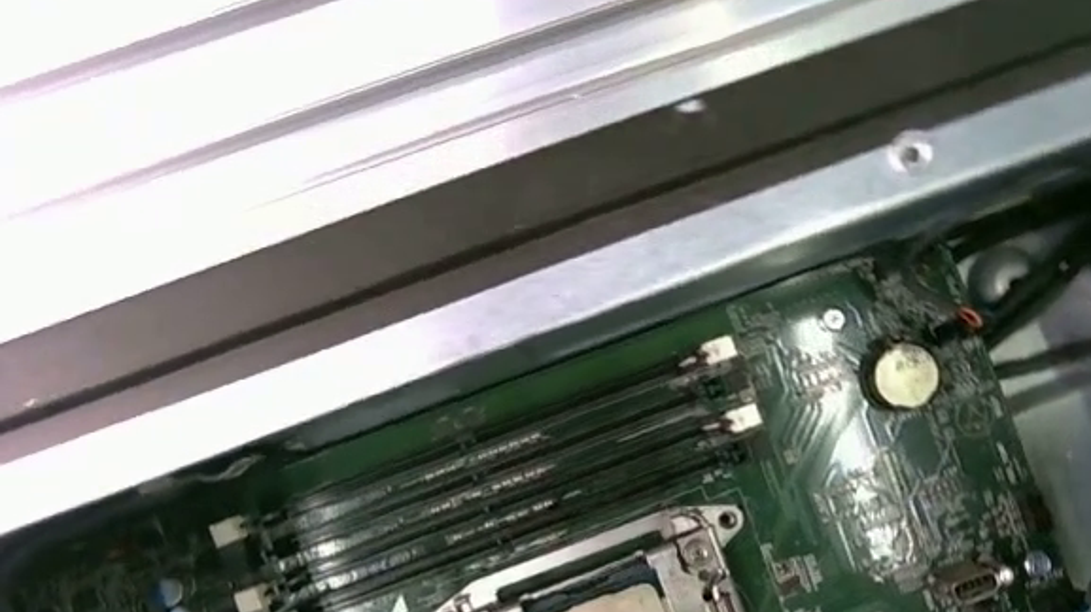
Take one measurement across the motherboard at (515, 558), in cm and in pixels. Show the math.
Actual size ≈ 31.1 cm
Endpoints: (38, 559), (1055, 557)
Apparent size = √((1055 − 38)² + (559 − 557)²) = 1017 px
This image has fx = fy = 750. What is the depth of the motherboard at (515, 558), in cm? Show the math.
Distance = focal length × actual size ÷ apparent size = 750 × 31.1 ÷ 1017 = 22.9 cm
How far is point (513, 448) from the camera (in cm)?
22.7
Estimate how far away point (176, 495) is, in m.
0.218
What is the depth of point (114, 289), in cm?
24.1
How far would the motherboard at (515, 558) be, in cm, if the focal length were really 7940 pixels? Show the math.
Distance = focal length × actual size ÷ apparent size = 7940 × 31.1 ÷ 1017 = 242.8 cm
